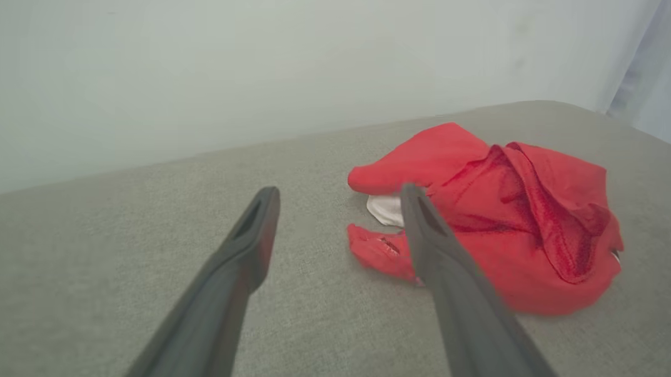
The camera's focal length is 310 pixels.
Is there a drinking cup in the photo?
No, there is no drinking cup in view.

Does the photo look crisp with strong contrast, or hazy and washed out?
The photo looks hazy and washed out, with low contrast.

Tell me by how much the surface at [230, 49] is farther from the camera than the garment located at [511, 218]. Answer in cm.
30.0 cm

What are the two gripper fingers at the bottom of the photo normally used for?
They are normally used for grasping and picking up objects.

